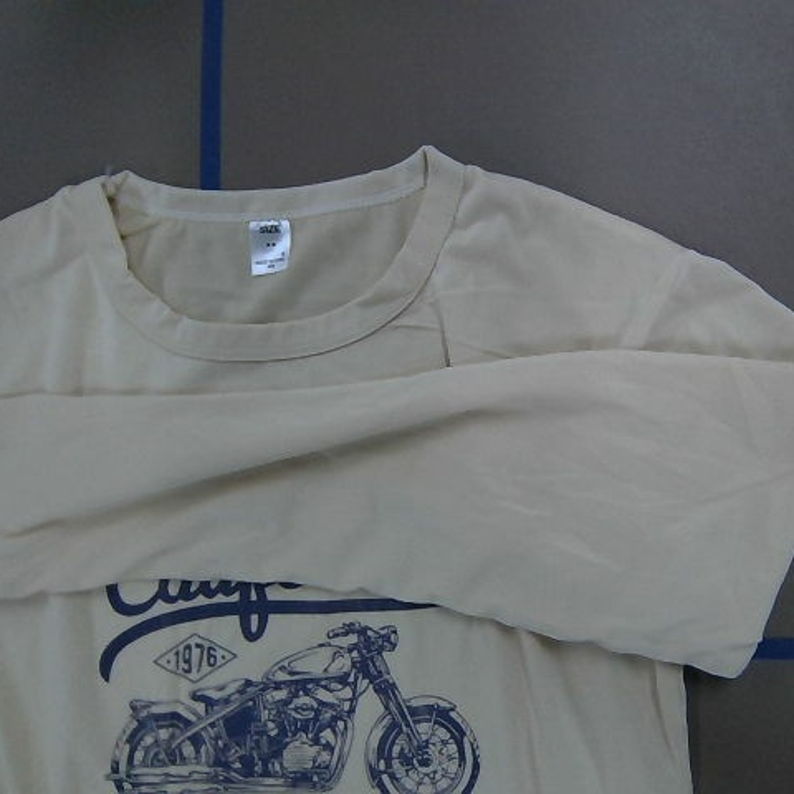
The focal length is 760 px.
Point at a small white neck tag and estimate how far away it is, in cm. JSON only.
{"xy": [268, 235], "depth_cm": 37.1}
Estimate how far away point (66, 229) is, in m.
0.374
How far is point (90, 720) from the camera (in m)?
0.358
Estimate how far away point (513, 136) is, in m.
0.366
